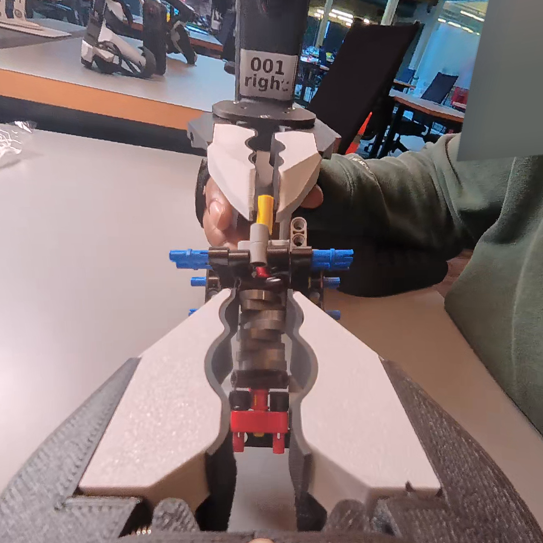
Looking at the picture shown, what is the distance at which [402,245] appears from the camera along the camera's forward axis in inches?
15.82

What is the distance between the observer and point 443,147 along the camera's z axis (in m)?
0.405

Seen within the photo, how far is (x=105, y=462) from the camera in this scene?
62 mm

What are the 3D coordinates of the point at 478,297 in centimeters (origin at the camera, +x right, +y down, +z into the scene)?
(19.0, 2.7, 32.1)

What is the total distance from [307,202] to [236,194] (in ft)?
0.237

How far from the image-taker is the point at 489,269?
324mm

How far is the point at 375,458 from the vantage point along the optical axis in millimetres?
64

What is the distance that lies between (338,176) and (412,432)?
317mm

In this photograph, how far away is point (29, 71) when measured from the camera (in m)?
0.523

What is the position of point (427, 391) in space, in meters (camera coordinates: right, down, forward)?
(0.114, 0.089, 0.244)

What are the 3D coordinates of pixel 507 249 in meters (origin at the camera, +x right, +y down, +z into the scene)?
(0.212, -0.017, 0.322)

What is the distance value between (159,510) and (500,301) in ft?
1.063

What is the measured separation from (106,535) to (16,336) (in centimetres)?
20.3

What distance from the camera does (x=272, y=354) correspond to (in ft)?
0.435

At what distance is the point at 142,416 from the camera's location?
7.2 centimetres

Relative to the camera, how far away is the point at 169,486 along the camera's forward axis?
5.8cm
